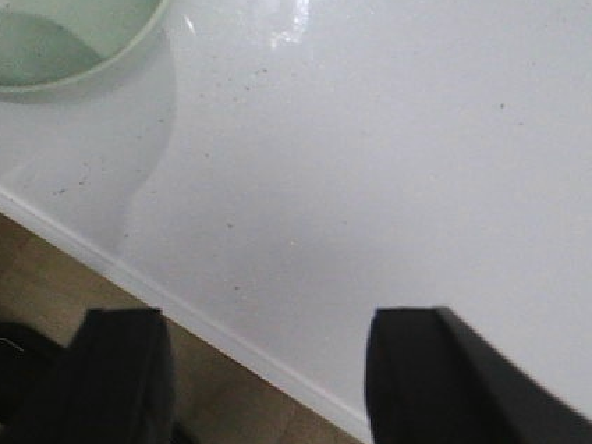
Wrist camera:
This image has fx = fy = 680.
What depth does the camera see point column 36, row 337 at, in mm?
Depth: 1006 millimeters.

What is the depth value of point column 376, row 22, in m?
About 0.348 meters.

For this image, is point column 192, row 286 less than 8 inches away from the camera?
Nope

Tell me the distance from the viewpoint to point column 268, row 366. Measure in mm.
308 millimeters, roughly.

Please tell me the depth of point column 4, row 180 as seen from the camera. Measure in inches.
12.4 inches from the camera.

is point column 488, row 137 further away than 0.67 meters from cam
Nope

